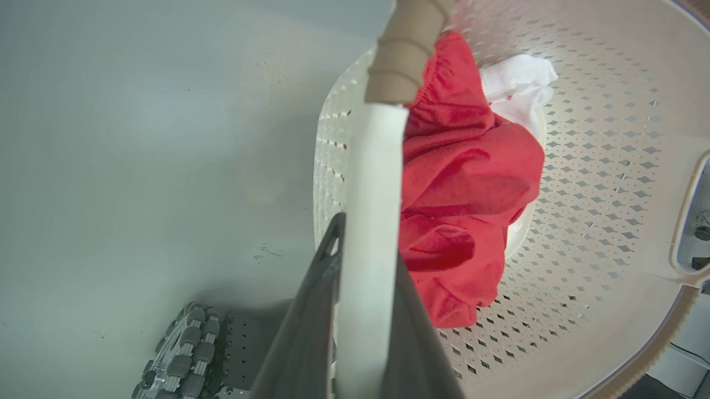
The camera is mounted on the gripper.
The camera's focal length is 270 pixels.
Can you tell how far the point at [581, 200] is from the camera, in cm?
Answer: Somewhere near 23.5 centimeters.
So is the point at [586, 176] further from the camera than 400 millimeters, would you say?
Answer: No.
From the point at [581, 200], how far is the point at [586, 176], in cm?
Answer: Approximately 2.2 centimeters.
